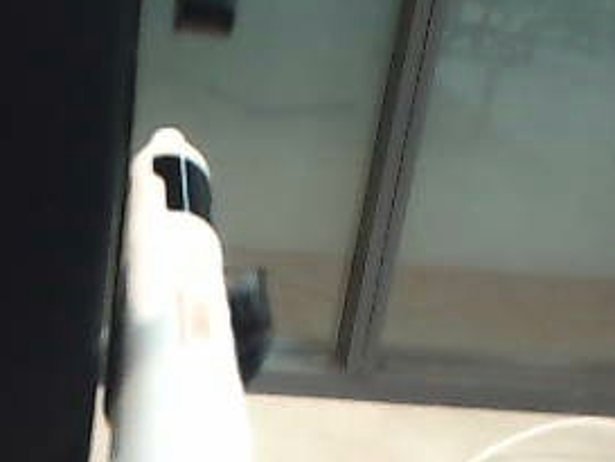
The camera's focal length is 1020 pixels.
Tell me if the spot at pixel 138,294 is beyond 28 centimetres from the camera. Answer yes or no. no
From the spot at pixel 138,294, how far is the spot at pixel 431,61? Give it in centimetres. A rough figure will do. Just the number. 161
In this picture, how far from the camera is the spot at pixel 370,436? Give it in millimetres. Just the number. 1835
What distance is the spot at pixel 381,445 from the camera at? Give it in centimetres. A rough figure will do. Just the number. 181
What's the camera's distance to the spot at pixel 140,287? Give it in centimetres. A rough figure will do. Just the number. 13
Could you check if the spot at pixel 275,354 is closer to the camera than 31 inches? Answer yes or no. no
